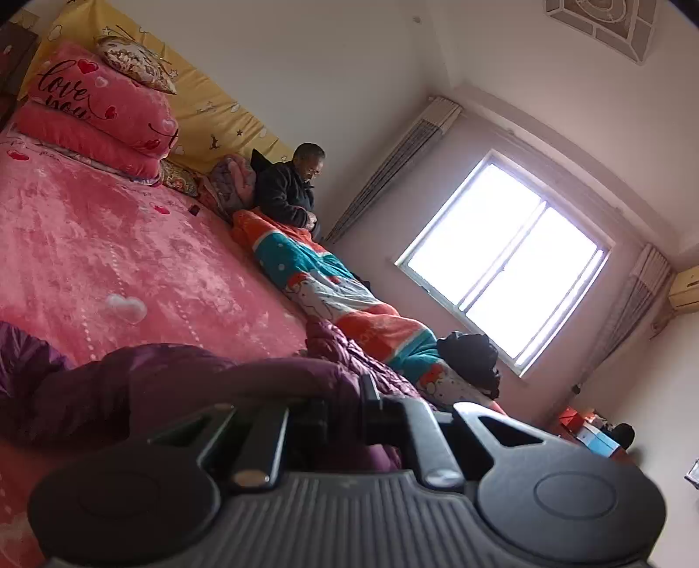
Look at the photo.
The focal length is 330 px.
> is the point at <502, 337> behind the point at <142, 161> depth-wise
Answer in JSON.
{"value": true}
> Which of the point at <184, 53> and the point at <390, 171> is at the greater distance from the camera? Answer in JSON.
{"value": "point at <390, 171>"}
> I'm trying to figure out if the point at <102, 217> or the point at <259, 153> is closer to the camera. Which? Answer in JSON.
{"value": "point at <102, 217>"}
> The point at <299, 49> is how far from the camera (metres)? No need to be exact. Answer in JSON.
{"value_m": 1.4}
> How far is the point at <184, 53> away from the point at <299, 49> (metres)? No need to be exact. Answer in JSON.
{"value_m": 0.7}
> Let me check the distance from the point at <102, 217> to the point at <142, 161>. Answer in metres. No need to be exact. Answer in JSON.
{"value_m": 0.4}
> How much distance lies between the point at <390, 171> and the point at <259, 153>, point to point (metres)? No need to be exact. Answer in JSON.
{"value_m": 1.2}
